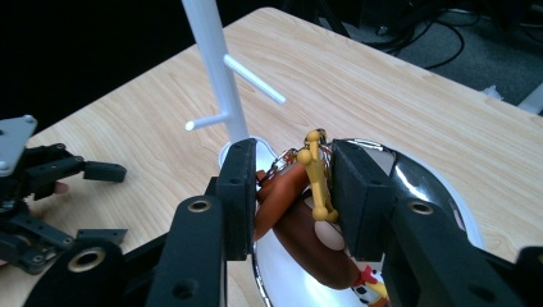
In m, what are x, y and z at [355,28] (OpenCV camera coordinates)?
(0.431, -0.637, 1.417)

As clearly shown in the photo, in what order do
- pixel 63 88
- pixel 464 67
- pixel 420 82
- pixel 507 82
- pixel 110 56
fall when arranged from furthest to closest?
pixel 464 67
pixel 507 82
pixel 110 56
pixel 63 88
pixel 420 82

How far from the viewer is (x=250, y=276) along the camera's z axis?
23.9 cm

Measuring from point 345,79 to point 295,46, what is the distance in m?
0.110

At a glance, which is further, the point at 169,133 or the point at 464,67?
the point at 464,67

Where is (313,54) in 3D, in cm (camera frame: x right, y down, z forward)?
(6.3, -14.8, 41.5)

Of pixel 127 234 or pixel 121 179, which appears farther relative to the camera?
pixel 121 179

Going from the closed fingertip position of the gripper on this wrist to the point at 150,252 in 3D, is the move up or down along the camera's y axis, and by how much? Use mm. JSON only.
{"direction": "down", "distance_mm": 17}

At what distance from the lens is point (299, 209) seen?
0.329ft

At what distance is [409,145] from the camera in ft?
0.975

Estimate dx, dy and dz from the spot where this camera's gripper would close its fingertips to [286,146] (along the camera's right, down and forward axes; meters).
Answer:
(0.009, -0.014, 0.207)

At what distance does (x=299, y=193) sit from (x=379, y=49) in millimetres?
1482

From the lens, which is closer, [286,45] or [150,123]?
[150,123]

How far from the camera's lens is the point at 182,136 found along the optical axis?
0.351 meters

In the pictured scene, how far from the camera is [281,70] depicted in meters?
0.402

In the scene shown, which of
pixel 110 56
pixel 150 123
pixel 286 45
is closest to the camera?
pixel 150 123

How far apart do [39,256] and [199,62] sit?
32.8 cm

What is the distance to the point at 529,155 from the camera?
0.887ft

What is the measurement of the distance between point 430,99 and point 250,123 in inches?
8.64

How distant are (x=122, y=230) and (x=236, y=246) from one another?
0.228 meters

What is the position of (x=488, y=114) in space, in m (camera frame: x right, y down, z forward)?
(0.242, -0.043, 0.307)

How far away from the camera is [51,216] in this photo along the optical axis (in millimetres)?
305

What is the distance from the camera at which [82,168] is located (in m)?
0.293

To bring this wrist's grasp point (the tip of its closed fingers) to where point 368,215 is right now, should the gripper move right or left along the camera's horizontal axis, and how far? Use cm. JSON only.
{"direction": "right", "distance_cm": 1.8}

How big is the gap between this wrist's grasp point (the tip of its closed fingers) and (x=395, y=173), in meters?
0.067

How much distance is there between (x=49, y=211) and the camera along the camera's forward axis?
12.18 inches
